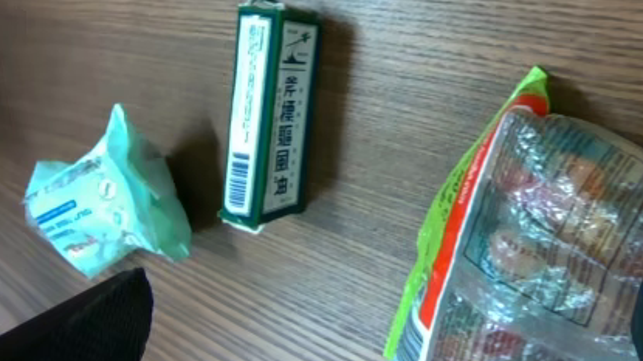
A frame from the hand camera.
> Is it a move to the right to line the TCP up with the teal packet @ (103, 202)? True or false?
False.
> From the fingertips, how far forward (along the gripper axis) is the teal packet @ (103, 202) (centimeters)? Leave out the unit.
13.8
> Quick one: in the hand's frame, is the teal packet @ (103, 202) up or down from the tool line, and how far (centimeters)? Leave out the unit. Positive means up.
-7.4
